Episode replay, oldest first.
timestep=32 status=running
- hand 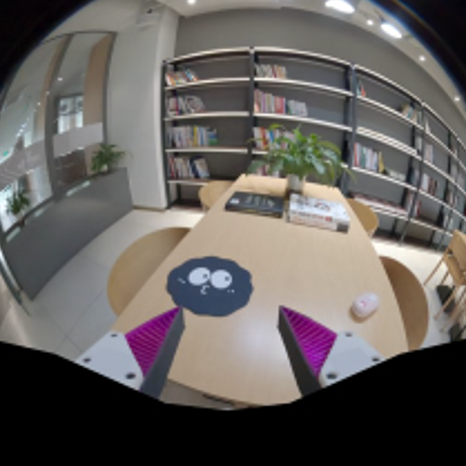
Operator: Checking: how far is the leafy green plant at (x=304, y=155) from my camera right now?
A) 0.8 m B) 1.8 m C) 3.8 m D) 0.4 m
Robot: A
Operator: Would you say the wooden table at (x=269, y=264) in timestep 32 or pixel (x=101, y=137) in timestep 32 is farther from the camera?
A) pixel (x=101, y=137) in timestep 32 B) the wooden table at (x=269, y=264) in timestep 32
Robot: A
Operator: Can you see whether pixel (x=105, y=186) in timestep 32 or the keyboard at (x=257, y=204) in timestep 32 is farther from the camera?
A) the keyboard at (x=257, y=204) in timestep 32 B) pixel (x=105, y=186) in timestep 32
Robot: B
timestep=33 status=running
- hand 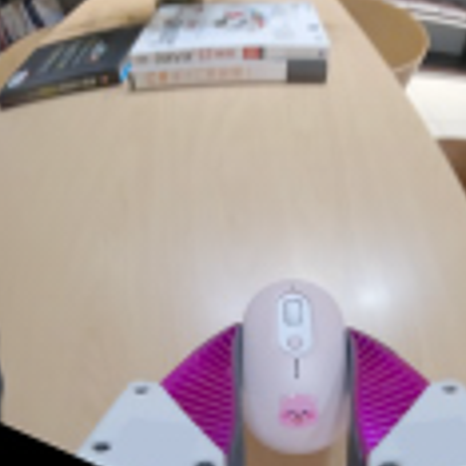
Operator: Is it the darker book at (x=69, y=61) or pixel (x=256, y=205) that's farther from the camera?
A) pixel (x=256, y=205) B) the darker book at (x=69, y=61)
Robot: B
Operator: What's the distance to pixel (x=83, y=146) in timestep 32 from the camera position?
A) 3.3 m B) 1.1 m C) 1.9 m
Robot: C
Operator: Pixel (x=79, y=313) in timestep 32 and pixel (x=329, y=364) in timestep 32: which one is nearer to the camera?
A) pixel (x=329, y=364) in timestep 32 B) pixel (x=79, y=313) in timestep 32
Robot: A
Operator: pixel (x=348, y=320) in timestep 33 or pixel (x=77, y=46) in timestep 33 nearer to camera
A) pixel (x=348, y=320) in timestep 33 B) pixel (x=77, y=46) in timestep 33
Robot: A
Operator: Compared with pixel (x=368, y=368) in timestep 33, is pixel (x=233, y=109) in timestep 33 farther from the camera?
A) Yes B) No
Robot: A
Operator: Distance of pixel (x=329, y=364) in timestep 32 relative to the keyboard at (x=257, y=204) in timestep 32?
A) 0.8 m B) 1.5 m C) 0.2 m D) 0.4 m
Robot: A
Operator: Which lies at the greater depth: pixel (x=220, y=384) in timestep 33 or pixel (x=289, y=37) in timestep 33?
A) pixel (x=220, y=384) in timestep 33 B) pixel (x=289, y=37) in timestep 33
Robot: B
